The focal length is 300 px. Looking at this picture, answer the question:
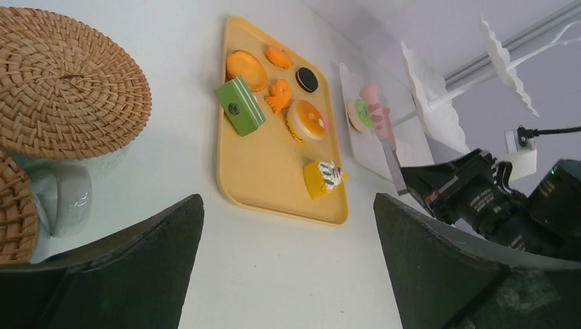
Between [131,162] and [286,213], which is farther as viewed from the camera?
[286,213]

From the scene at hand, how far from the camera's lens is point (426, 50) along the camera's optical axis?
84.0 cm

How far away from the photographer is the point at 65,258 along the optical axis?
0.242 feet

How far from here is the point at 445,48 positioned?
836 mm

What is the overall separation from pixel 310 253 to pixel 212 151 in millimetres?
179

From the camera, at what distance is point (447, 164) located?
1.266ft

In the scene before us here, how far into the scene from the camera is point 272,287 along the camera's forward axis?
32.0 centimetres

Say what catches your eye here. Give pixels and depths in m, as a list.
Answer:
- striped green block [240, 105]: 0.351 m
- yellow wedge [319, 180]: 0.405 m
- glossy pale mug [64, 199]: 0.162 m
- coasters [68, 82]: 0.171 m

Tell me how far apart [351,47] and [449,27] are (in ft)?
0.881

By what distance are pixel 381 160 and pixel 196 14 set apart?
433 millimetres

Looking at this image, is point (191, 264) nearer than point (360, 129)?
Yes

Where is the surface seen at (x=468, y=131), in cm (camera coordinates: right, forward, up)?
(52.3, 86.3, 10.1)

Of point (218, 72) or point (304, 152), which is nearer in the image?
point (218, 72)

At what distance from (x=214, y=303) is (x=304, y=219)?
156 mm

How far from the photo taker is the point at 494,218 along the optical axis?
0.324 meters

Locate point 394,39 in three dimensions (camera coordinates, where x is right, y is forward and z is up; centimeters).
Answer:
(28.2, 79.9, 34.4)

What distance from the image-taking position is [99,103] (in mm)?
180

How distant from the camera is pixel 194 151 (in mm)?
321
